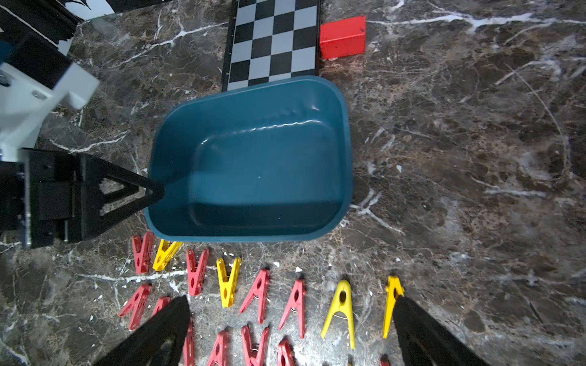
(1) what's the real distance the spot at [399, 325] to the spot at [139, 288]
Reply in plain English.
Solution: Somewhere around 34.0 cm.
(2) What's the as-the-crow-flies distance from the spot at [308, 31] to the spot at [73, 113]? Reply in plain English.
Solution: I'd say 52.5 cm.
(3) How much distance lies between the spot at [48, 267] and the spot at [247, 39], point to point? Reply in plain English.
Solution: My estimate is 50.7 cm.
